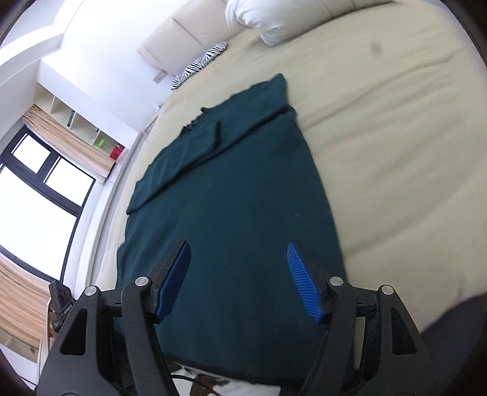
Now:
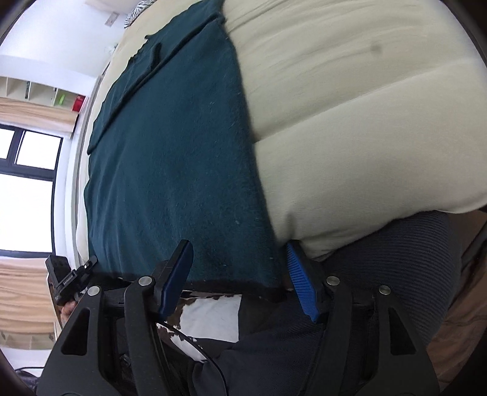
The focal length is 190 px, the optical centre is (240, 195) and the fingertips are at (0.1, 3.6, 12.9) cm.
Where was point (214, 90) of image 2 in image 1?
[297, 200]
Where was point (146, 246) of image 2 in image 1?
[202, 338]
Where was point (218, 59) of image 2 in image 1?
[296, 161]
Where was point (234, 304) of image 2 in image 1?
[273, 390]
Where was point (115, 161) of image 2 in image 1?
[163, 237]
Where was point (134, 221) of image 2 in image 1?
[191, 314]
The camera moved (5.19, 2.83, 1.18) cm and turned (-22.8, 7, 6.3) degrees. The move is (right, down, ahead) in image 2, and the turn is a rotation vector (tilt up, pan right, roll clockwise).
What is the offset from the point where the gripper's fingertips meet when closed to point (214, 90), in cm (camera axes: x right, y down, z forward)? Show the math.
Same point in image 1: (297, 200)
Lens distortion: too large to triangulate
Depth by eye ≈ 14.6 cm
Right of the camera ≈ -2.3 cm
Down from the camera ≈ -9.1 cm
Offset = (right, down, depth) - fingertips = (-2.3, -9.1, 14.6) - (0.1, 3.6, 12.9) = (-2.4, -12.7, 1.7) cm
Between the fingers? no
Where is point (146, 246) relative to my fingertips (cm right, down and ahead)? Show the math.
Same point in image 1: (202, 338)
Lens distortion: too large to triangulate
Depth by eye ≈ 18.3 cm
Right of the camera ≈ -10.2 cm
Down from the camera ≈ 5.5 cm
Offset = (right, down, depth) - fingertips = (-10.2, 5.5, 18.3) - (0.1, 3.6, 12.9) = (-10.3, 1.9, 5.4) cm
Between the fingers? no
